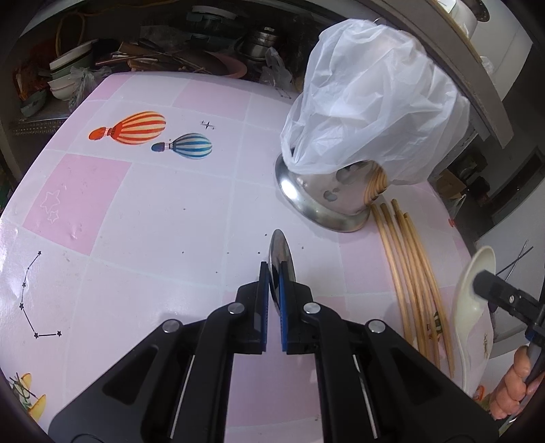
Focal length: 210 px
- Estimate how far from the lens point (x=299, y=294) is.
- 88 millimetres.
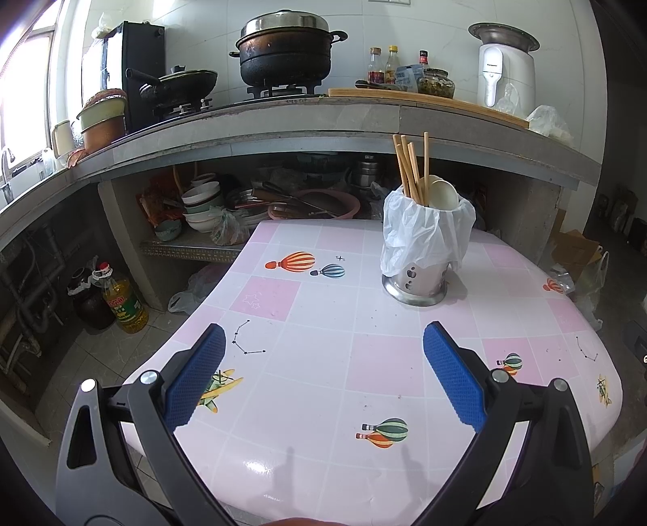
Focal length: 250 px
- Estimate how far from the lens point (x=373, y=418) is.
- 224 millimetres.
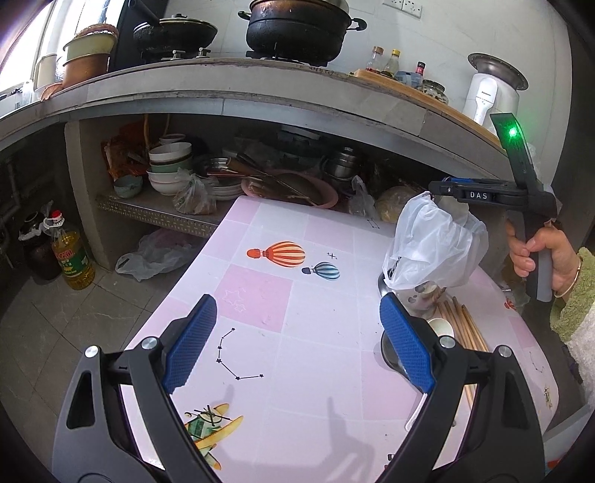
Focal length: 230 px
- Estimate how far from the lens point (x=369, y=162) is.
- 828 millimetres.
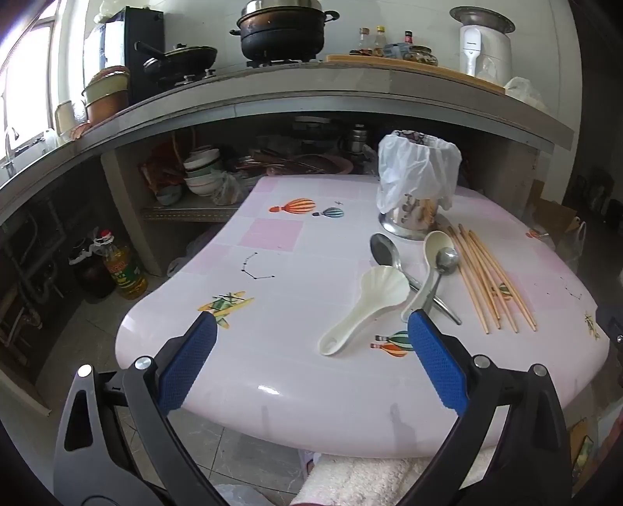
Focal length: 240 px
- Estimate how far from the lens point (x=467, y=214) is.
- 461 millimetres.
